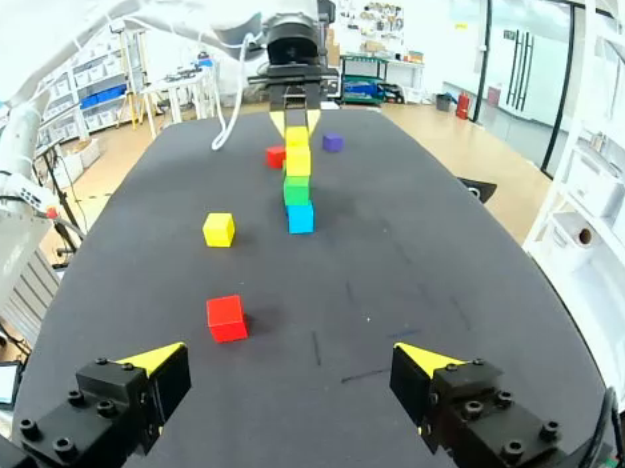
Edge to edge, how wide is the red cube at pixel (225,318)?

32 mm

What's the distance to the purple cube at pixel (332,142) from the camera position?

541 mm

